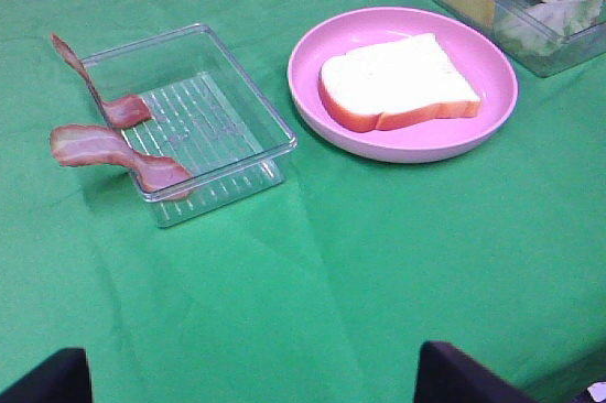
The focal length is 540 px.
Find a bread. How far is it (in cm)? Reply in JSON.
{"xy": [401, 83], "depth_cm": 50.8}
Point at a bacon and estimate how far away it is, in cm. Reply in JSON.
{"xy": [127, 110], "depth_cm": 52.5}
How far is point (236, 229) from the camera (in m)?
0.444
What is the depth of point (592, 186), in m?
0.465
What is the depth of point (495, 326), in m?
0.390
